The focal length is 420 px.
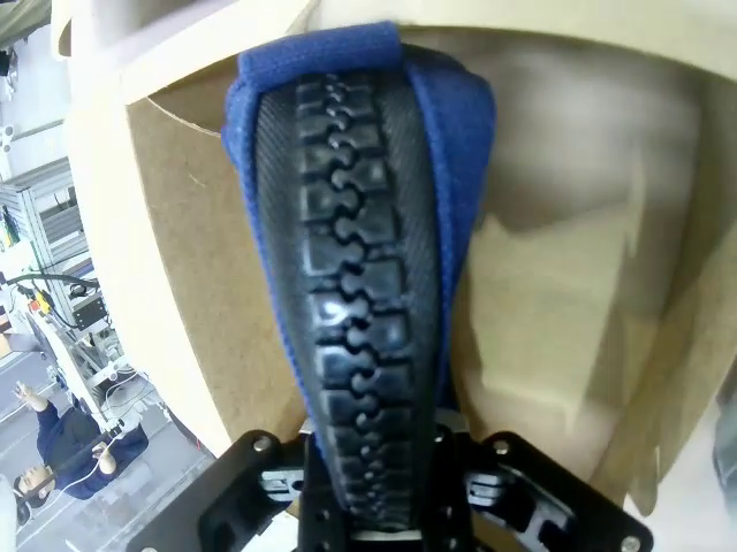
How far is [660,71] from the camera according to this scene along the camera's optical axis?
101mm

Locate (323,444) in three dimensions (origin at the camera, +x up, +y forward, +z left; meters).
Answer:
(-0.031, 0.075, 0.009)

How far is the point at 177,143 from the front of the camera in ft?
0.474

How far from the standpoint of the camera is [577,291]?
6.15 inches

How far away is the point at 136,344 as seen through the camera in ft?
0.955

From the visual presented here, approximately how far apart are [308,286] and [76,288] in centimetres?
185.9

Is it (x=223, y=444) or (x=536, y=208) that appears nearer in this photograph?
(x=536, y=208)

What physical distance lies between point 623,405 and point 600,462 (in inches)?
1.58

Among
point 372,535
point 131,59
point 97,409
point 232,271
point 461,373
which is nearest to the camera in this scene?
point 372,535

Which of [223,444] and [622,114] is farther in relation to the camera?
[223,444]

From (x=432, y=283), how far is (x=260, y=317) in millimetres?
155

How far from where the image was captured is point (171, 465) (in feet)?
10.101

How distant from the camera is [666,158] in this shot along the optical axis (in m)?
0.114

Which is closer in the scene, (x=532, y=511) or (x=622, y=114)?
(x=532, y=511)

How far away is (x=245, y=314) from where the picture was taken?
0.638 ft

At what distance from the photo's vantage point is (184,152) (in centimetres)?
14.8

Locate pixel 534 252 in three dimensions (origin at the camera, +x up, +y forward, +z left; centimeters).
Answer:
(1.2, 16.0, -6.8)

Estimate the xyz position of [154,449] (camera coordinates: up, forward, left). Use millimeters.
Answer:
(-1431, 3047, 1834)

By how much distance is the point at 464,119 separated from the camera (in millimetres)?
62

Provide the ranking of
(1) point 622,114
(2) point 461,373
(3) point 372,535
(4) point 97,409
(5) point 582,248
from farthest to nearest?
(4) point 97,409
(2) point 461,373
(5) point 582,248
(1) point 622,114
(3) point 372,535

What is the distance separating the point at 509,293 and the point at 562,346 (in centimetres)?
3.5

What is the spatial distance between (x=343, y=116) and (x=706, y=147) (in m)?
0.125

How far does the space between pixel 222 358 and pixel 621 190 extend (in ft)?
0.611
